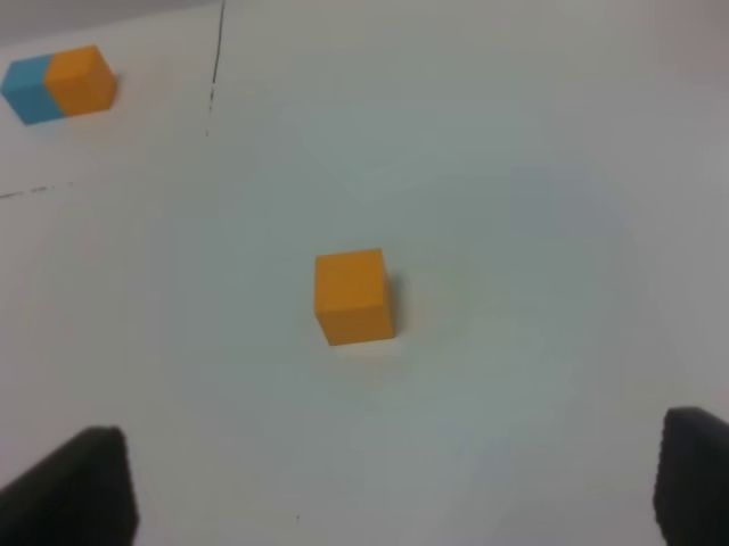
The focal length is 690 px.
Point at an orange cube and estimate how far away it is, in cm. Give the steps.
Pixel: (354, 297)
Edge pixels: (347, 253), (358, 342)
Size in pixels = √((358 − 347)² + (342 − 253)²) = 90 px
True size ≈ 4.6 cm
Distance = focal length × true size ÷ size in pixels = 690 × 4.6 ÷ 90 = 35.3 cm
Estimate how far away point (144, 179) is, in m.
0.454
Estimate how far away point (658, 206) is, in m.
0.388
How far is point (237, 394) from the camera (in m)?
0.348
